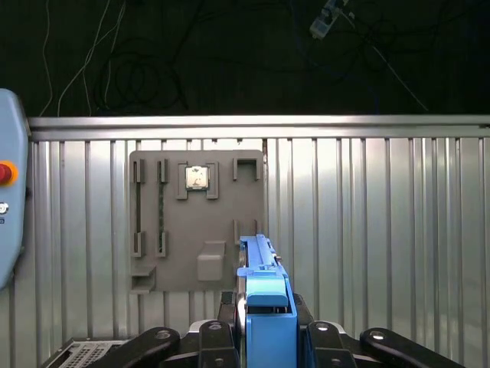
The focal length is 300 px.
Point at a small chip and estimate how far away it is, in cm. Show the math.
Location: (197, 178)
Edge pixels: (197, 165), (197, 189)
Apparent size = 189 - 165 = 24 px
Actual size ≈ 3.6 cm
Depth = focal length × actual size / apparent size = 300 × 3.6 / 24 = 45.0 cm
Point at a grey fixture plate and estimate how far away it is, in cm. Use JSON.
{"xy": [195, 222], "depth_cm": 47.0}
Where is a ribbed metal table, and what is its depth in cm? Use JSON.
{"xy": [383, 230], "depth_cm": 49.1}
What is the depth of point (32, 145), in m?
0.47
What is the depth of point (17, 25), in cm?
132.3
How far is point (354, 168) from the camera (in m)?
0.49
